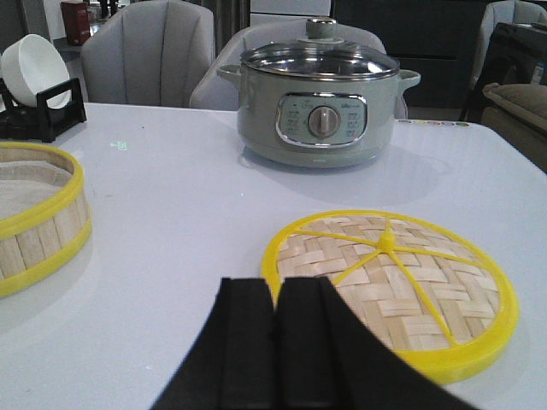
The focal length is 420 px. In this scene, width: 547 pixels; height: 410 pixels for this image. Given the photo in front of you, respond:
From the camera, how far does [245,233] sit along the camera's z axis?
1.515ft

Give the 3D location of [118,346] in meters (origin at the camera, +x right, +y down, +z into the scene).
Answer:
(-0.114, 0.114, 0.319)

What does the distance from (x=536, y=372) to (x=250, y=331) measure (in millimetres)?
316

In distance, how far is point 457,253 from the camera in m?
0.394

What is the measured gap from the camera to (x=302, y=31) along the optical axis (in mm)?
994

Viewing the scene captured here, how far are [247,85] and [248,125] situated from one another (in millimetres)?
55

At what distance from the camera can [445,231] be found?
44.1cm

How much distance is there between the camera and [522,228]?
0.495 metres

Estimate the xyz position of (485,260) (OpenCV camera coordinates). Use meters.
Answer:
(0.201, 0.061, 0.397)

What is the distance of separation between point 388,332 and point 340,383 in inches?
9.95

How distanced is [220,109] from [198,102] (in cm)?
5.2

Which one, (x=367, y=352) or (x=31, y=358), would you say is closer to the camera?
(x=367, y=352)

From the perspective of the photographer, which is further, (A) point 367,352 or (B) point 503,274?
(B) point 503,274

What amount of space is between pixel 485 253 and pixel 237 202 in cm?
28.3

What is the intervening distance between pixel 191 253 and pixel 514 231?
36.6 centimetres

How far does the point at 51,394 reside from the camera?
28.1 cm

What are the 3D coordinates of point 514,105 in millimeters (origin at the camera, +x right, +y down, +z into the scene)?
(809, -299, 1413)

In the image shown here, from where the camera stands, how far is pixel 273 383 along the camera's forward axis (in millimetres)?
77

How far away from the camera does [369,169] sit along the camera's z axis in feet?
2.066

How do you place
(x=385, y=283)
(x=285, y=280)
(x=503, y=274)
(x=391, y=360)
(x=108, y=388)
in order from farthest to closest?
(x=503, y=274) → (x=385, y=283) → (x=108, y=388) → (x=285, y=280) → (x=391, y=360)

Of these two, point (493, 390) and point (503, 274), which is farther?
point (503, 274)

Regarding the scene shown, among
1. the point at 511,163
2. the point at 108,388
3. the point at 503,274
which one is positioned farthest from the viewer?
the point at 511,163

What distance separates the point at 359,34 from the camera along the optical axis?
0.955 metres
